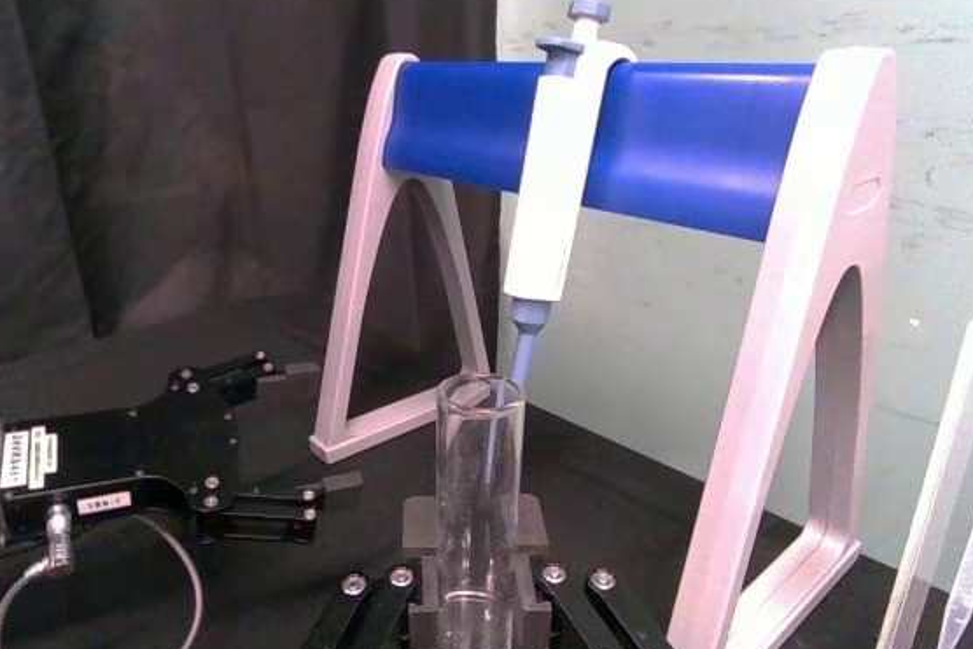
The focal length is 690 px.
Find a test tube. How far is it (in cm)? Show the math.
Pixel: (468, 618)
Opposite edges: (438, 514), (515, 518)
Apparent size = √((515 - 438)² + (518 - 514)²) = 77 px
Physical size ≈ 1.6 cm
Depth = focal length · physical size / apparent size = 690 · 1.6 / 77 = 14.3 cm
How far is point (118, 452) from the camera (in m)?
0.302
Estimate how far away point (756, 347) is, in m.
0.261
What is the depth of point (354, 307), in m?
0.475
